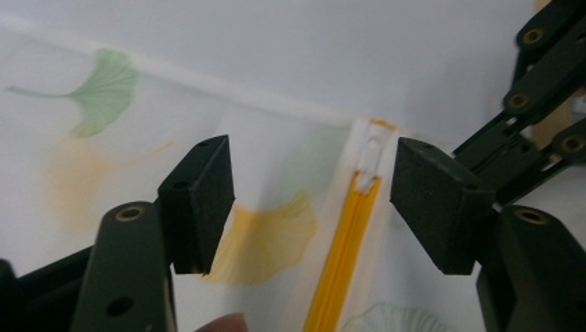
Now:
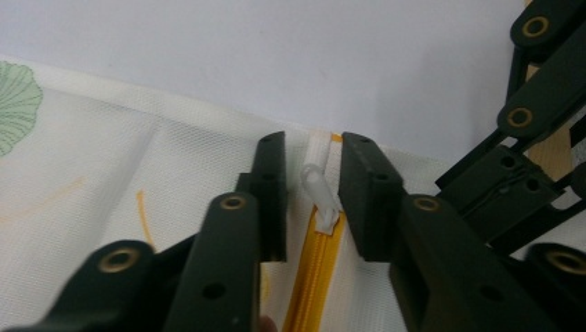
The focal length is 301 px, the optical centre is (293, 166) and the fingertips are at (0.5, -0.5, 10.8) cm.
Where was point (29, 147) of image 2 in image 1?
[129, 117]
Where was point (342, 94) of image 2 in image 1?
[377, 89]
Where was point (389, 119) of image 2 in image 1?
[415, 109]
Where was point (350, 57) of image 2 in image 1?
[384, 60]
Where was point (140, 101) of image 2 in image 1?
[215, 87]
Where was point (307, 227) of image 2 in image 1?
[348, 188]
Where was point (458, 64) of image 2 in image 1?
[473, 69]
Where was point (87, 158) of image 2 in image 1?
[174, 127]
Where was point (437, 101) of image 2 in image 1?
[455, 97]
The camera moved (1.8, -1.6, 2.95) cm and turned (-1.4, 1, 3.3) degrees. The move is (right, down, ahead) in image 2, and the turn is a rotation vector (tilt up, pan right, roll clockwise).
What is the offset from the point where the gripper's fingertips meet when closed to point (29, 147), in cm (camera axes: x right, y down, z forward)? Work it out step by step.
In image 1: (129, 117)
Lens distortion: small
Without the rotation = (129, 117) rotated by (1.4, -1, -3.3) degrees = (119, 119)
Shift in x = 119 − 29 = 90 px
Pixels from centre = 119 − 293 = -174 px
Depth = (focal length × move right − pixels from centre × move ahead) ÷ shift = (301 × 1.8 − (-174) × 2.95) ÷ 90 = (541.8 − (-513.3)) ÷ 90 = 1055.1 ÷ 90 = 11.7 cm
Right of the camera = (x − centre x) × depth ÷ focal length = (29 − 293) × 11.7 ÷ 301 = -10.3 cm
Down from the camera = (y − centre y) × depth ÷ focal length = (147 − 166) × 11.7 ÷ 301 = -0.7 cm
From the fingertips = (right, down, depth) − fingertips = (-10.3, -0.7, 11.7) − (0.5, -0.5, 10.8) = (-10.8, -0.2, 0.9) cm
Between the fingers? no
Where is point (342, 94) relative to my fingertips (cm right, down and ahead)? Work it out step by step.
In image 1: (377, 89)
Lens distortion: small
Without the rotation = (377, 89) rotated by (1.4, -1, -3.3) degrees = (367, 77)
Shift in x = 367 − 342 = 25 px
Pixels from centre = 367 − 293 = 74 px
Depth = (focal length × move right − pixels from centre × move ahead) ÷ shift = (301 × 1.8 − 74 × 2.95) ÷ 25 = (541.8 − 218.3) ÷ 25 = 323.5 ÷ 25 = 12.9 cm
Right of the camera = (x − centre x) × depth ÷ focal length = (342 − 293) × 12.9 ÷ 301 = 2.1 cm
Down from the camera = (y − centre y) × depth ÷ focal length = (94 − 166) × 12.9 ÷ 301 = -3.1 cm
From the fingertips = (right, down, depth) − fingertips = (2.1, -3.1, 12.9) − (0.5, -0.5, 10.8) = (1.6, -2.6, 2.1) cm
Between the fingers? no
